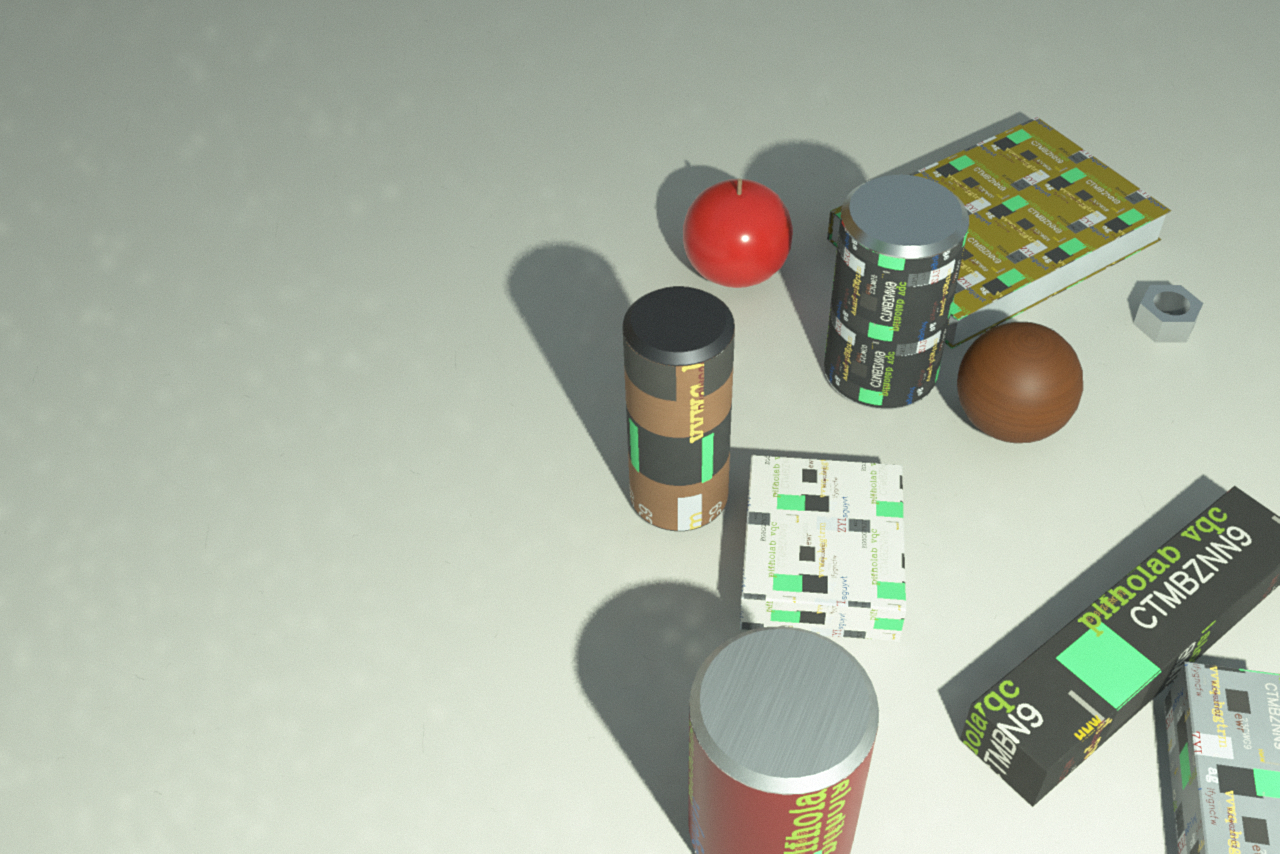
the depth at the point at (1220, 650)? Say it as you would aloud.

twenty-six inches

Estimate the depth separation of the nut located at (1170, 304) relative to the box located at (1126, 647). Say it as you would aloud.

eight inches

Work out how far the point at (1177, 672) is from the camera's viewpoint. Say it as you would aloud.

twenty-six inches

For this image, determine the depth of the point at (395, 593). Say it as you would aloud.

twenty-eight inches

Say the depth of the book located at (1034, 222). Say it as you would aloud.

thirty-three inches

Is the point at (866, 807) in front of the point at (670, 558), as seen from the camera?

yep

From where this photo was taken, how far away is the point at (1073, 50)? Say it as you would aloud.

forty inches

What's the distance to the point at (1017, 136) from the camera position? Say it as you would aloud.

thirty-six inches

